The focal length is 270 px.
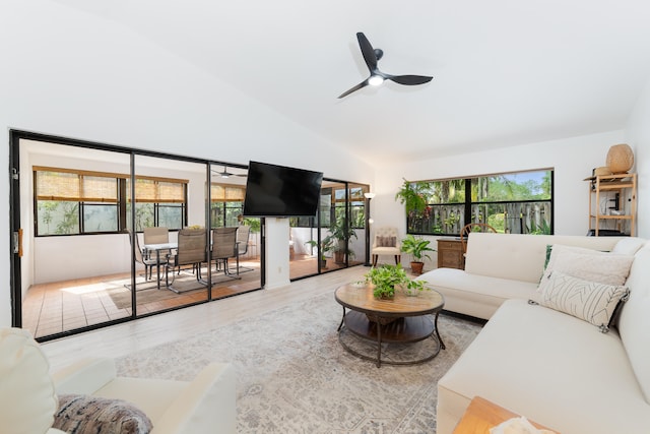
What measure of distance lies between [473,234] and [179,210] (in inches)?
169

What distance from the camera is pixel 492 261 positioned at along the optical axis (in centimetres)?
329

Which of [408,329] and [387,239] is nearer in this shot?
[408,329]

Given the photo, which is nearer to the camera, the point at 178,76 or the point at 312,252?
the point at 178,76

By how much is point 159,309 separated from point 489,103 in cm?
500

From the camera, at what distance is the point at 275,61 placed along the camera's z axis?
324 centimetres

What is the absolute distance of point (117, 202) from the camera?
401cm

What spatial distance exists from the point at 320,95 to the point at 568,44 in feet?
8.71

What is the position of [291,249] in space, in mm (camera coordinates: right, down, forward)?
(-753, 741, 6172)

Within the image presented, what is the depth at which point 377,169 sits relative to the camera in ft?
21.7

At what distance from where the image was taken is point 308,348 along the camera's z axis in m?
2.46

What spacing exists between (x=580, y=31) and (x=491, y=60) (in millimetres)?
673

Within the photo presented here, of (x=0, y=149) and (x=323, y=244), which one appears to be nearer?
(x=0, y=149)

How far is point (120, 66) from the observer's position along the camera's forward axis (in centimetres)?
292

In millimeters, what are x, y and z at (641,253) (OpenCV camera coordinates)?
(2160, 250, 1848)

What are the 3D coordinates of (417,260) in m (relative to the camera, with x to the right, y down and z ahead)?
(2.00, 0.94, 5.82)

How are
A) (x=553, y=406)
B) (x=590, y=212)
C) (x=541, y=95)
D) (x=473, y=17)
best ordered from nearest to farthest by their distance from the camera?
(x=553, y=406), (x=473, y=17), (x=541, y=95), (x=590, y=212)

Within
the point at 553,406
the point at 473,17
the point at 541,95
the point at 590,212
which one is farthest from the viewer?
the point at 590,212

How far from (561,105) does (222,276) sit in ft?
18.4

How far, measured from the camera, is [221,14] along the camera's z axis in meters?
2.65

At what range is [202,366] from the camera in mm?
2188

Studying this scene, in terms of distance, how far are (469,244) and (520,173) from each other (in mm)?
2309

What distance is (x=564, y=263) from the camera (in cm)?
230
